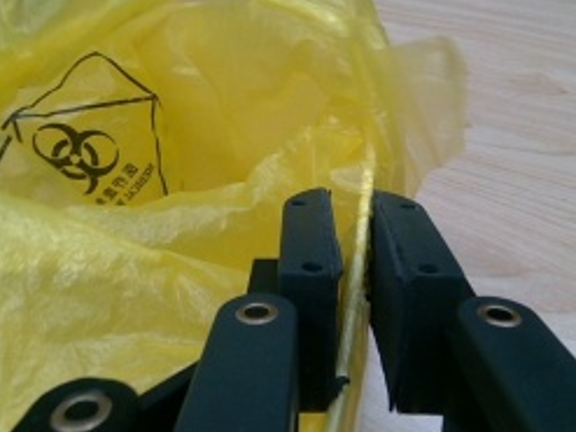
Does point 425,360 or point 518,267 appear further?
point 518,267

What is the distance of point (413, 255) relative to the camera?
7.9 cm

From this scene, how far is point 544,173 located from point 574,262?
64 mm

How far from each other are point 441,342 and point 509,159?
0.855ft

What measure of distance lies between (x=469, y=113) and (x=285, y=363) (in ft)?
1.035

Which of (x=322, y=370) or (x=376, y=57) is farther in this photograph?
(x=376, y=57)

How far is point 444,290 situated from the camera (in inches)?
2.90

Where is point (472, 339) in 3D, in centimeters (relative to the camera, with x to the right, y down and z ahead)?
(2.4, 1.6, 6.5)

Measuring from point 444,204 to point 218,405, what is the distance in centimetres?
25.4

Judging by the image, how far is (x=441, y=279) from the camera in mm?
73

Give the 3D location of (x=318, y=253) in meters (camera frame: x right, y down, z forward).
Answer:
(0.005, 0.006, 0.080)

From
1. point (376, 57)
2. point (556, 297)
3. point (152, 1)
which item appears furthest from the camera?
point (556, 297)

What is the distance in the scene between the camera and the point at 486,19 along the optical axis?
415mm

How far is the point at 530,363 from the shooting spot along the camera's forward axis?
0.194ft

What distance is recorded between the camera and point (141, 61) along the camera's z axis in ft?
0.588

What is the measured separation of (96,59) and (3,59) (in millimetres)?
31

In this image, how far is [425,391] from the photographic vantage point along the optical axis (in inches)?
3.07

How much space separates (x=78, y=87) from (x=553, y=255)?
233 mm

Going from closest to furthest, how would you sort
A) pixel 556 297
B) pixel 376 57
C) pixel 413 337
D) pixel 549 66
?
pixel 413 337
pixel 376 57
pixel 556 297
pixel 549 66

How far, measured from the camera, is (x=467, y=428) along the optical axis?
68 mm

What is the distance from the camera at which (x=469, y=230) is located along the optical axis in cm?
27.3

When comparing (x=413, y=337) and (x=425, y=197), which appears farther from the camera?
(x=425, y=197)

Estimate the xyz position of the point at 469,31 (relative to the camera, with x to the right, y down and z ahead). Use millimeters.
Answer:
(150, -152, 407)
